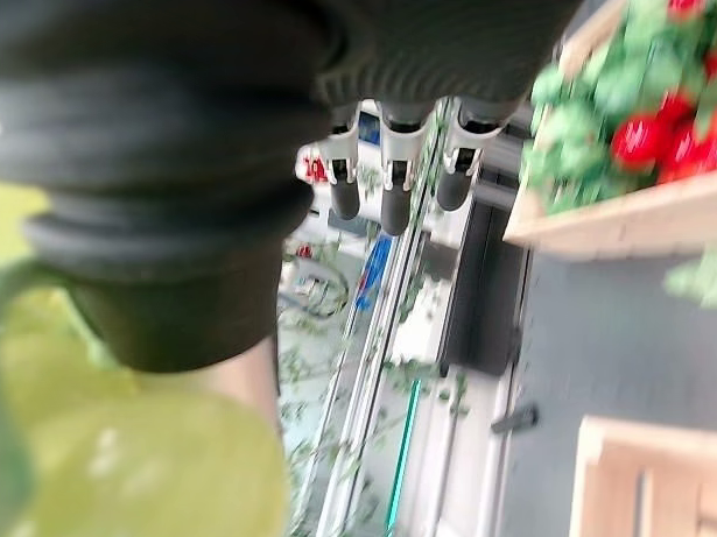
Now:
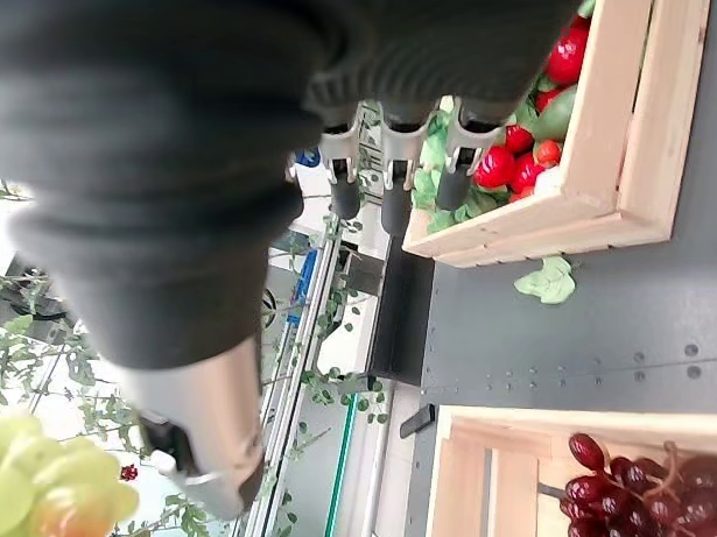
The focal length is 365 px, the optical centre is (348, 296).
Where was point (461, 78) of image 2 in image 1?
on the gripper
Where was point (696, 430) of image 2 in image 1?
out of view
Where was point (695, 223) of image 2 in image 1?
out of view
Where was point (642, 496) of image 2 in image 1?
out of view
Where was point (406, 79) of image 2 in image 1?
on the gripper
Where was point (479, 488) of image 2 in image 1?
[626, 512]
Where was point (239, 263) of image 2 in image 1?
on the gripper
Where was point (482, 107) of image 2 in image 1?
on the gripper
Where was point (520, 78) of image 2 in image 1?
on the gripper
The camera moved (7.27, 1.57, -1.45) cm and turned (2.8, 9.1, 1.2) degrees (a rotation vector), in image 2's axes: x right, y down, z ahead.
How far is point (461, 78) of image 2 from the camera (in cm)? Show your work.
In image 1: it moves with the camera, so can't triangulate
Depth by eye ≈ 8.8 cm
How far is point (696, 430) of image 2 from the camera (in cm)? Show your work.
In image 1: out of view, so can't triangulate
Depth by eye ≈ 17.9 cm
